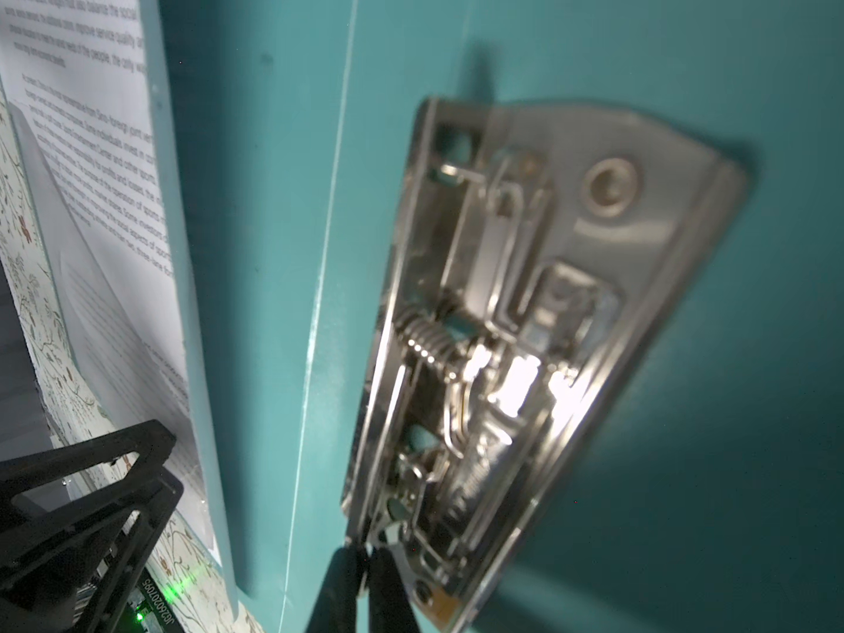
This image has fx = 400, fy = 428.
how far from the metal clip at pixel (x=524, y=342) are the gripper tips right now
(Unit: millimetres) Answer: about 68 mm
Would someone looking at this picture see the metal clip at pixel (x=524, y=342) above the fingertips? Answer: yes
